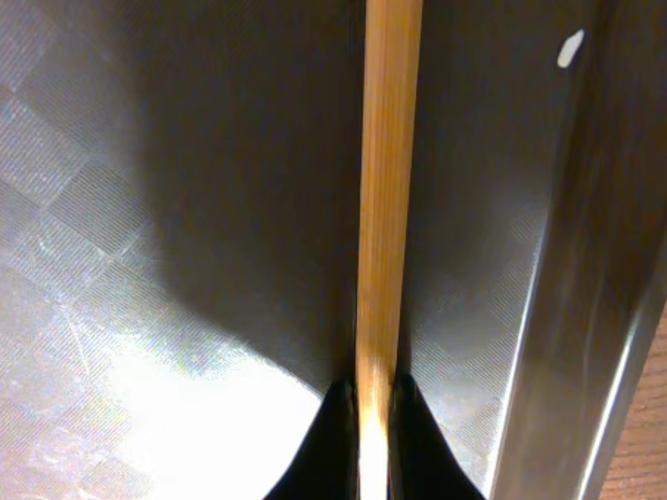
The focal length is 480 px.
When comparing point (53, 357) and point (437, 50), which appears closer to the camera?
point (437, 50)

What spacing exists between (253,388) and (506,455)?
0.059 meters

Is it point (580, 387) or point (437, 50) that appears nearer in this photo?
point (437, 50)

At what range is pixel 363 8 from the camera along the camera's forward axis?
2.65 inches

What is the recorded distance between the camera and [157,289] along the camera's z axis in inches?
3.36

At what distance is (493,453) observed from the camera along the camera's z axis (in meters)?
0.106

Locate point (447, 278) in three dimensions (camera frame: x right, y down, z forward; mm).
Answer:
(21, 5, 86)

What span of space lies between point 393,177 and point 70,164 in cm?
5.0

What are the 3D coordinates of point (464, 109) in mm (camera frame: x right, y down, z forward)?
(20, -22, 73)

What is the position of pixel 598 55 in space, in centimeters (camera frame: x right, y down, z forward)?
(4.1, -3.0, 7.1)

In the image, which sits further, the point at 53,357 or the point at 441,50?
the point at 53,357

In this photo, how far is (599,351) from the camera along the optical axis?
0.094m

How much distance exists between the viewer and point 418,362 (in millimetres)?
94

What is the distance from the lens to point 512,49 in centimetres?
7.0

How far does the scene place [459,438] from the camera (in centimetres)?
10.3

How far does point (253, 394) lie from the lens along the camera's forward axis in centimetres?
9.6

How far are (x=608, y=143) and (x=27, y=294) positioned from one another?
0.334 ft

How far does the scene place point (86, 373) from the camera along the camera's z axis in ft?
0.304

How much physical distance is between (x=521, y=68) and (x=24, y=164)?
0.253 ft

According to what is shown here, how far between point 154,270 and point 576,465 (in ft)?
0.330

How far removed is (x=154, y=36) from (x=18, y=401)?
0.073 meters
